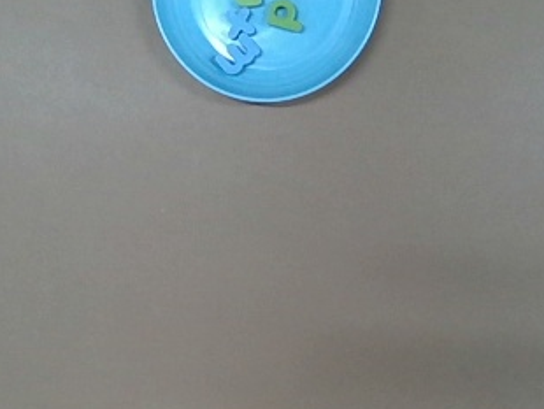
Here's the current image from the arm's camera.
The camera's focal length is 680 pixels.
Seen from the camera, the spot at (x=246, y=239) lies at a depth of 64 centimeters.
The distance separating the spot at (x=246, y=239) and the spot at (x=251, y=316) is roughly 7 centimeters.
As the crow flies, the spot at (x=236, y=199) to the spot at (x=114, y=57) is 17 centimeters.
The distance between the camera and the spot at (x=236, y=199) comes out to 63 centimeters.
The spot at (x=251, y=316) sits 64 centimeters from the camera.
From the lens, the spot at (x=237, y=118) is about 63 centimeters away.
